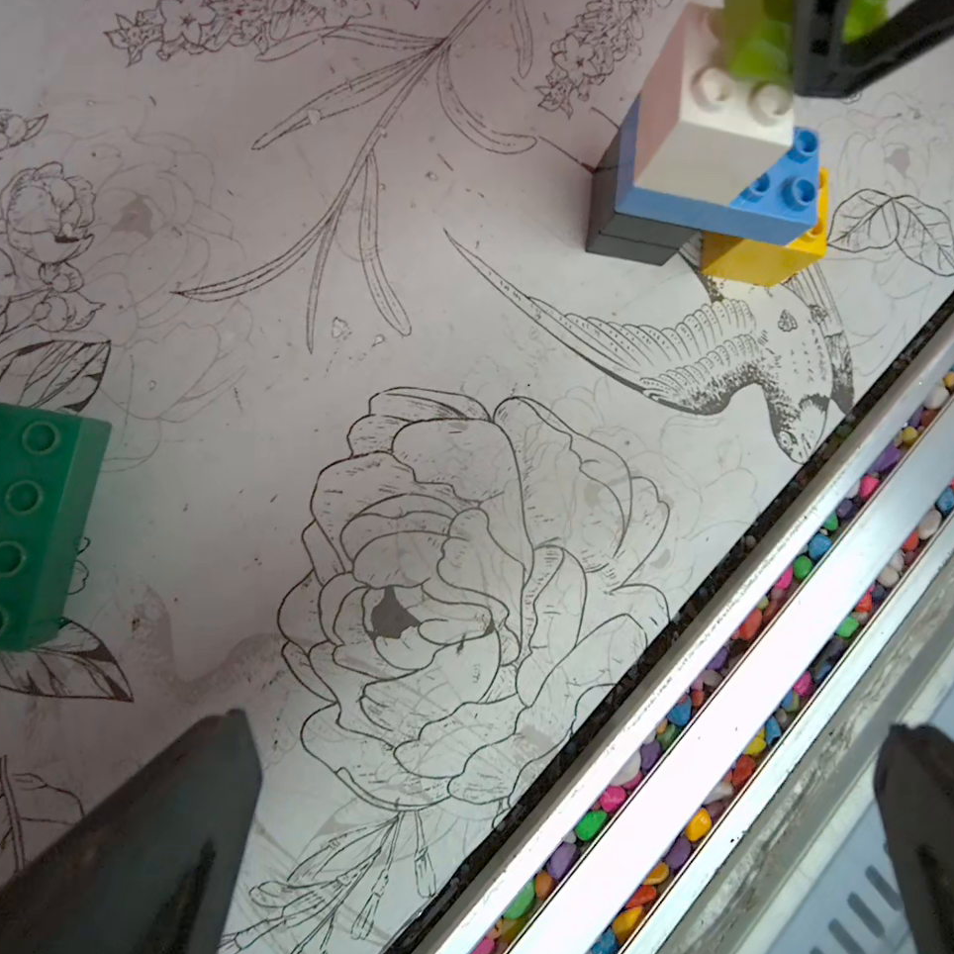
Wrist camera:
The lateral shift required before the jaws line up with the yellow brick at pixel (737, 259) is 6.2 centimetres to the right.
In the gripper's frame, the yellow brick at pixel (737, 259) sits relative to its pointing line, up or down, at 1.4 centimetres up.
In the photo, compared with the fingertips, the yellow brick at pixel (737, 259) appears higher.
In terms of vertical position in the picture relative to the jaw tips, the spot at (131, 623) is further up.
